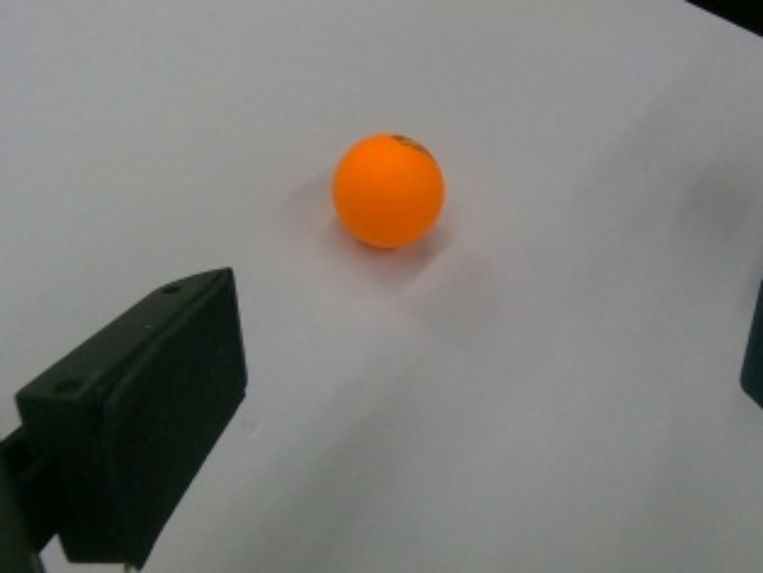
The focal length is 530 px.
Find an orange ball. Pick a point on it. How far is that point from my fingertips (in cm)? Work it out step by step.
Where the fingertips would meet: pixel (482, 316), depth ≈ 11.4 cm
Orange ball: pixel (390, 183), depth ≈ 17.7 cm
Forward = object depth − fingertip depth = 17.7 − 11.4 = 6.3 cm
Right of the fingertips ≈ -2.6 cm
Down from the fingertips ≈ -4.1 cm
Straight-line distance = √(forward² + right² + down²) = √(6.3² + (-2.6)² + (-4.1)²) = 8.0 cm
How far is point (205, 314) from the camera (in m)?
0.081
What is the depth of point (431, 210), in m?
0.185
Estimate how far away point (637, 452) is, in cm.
17.5
